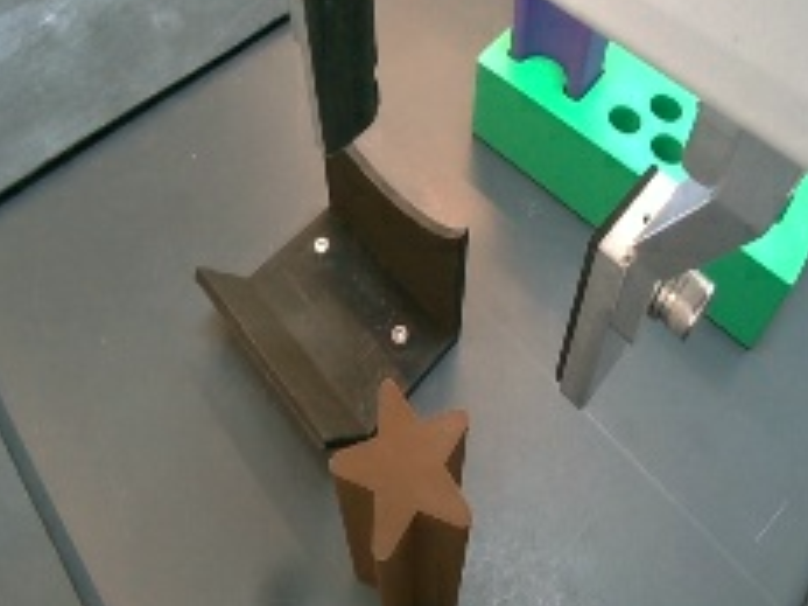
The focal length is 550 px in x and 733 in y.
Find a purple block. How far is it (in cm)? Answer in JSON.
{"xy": [550, 40], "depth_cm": 37.6}
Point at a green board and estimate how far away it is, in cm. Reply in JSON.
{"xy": [550, 131], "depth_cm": 37.4}
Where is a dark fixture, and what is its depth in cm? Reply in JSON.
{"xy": [344, 292], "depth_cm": 35.1}
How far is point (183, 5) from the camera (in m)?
0.45
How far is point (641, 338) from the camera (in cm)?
34.8
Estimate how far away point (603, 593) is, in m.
0.28
